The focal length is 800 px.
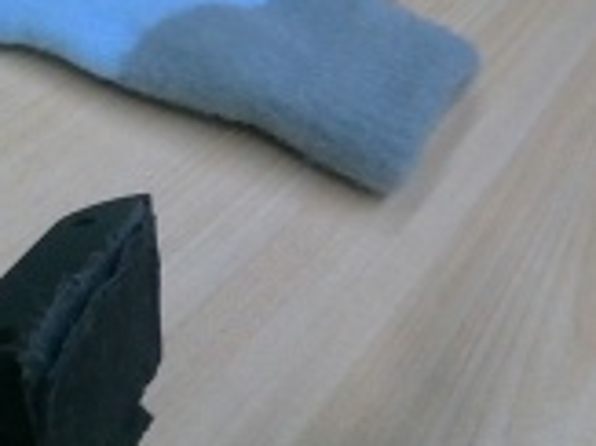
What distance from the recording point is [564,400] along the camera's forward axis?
155 millimetres

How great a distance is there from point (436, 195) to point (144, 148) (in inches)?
2.60

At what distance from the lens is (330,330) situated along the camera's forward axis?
15.5 centimetres

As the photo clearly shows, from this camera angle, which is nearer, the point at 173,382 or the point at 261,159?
the point at 173,382

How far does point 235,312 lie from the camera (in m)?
0.153

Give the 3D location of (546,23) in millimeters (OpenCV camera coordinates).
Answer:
(75, -60, 233)

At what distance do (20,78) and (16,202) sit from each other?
0.034 m

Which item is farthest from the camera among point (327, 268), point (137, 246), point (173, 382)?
point (327, 268)

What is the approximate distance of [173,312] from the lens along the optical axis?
5.91 inches

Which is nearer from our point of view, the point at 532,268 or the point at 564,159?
the point at 532,268

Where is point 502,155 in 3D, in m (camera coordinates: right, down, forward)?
(0.051, -0.017, 0.194)

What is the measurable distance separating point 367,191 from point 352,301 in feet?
0.097

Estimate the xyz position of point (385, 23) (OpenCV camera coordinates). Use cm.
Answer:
(2.1, -4.8, 19.0)

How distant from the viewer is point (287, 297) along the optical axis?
15.7 centimetres

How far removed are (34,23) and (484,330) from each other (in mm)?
117

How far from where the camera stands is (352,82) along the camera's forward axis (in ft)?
0.569

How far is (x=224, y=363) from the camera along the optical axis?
146 millimetres

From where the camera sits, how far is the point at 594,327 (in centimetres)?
16.8

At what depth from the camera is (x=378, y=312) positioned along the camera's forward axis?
159 millimetres

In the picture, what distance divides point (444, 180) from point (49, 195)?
0.286 ft

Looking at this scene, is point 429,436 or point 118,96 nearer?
point 429,436

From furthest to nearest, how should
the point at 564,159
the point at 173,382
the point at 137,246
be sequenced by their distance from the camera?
the point at 564,159
the point at 173,382
the point at 137,246
